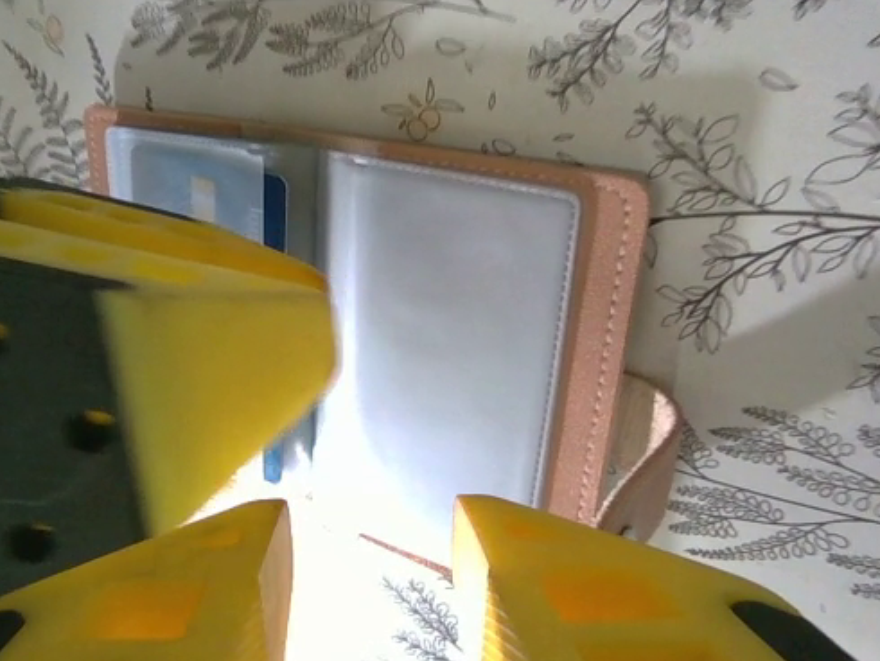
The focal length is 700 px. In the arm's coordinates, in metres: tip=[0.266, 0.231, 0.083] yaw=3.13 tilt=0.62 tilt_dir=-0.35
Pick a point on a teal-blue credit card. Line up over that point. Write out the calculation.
Teal-blue credit card: pixel (248, 202)
Where the gripper would land: (545, 366)
Error right in the picture ≈ -0.072 m
Error up in the picture ≈ 0.030 m
Picture right, in the arm's axes = (cos(yaw), sin(yaw)) = (cos(3.13), sin(3.13)) = (-1.000, 0.012)
Picture up, in the arm's axes = (-sin(yaw), cos(yaw)) = (-0.012, -1.000)
Move = error right × picture right + error up × picture up = -0.072 × (-1.000, 0.012) + 0.030 × (-0.012, -1.000) = (0.072, -0.031) m
New position = tip + move = (0.266, 0.231) + (0.072, -0.031) = (0.338, 0.200) m
Distance to move = √(0.072² + (-0.031)²) = 0.078 m
Lined up before moving (within 0.02 m)? 0.078 ≥ 0.02, so no
